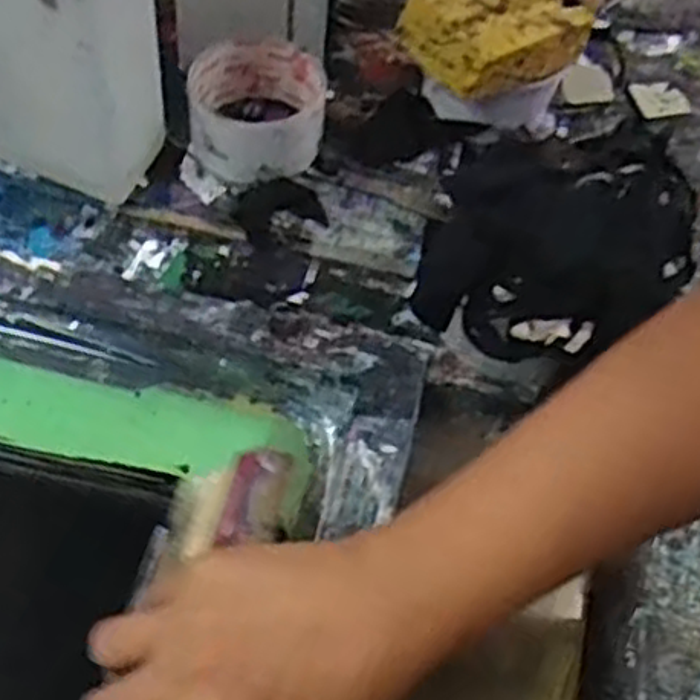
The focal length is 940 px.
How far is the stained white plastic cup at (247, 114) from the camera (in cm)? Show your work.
Edges: (240, 43), (240, 188)
Actual size ≈ 8.9 cm
Size in the image = 188 − 43 = 145 px
Distance from the camera = focal length × actual size ÷ size in the image = 940 × 8.9 ÷ 145 = 57.7 cm
